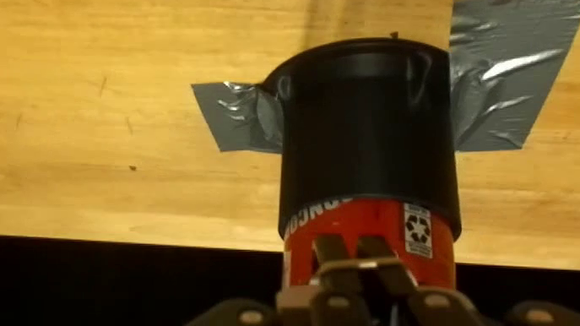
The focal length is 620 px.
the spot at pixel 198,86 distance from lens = 31cm
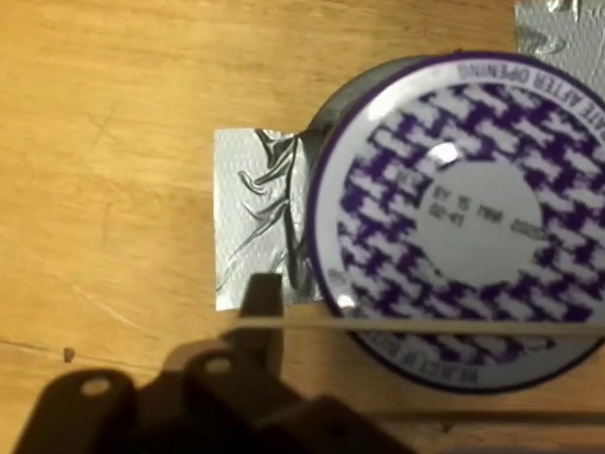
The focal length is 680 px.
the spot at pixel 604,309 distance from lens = 13cm
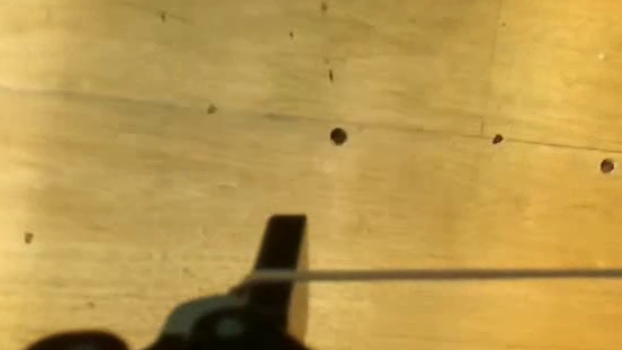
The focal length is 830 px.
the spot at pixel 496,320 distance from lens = 48cm
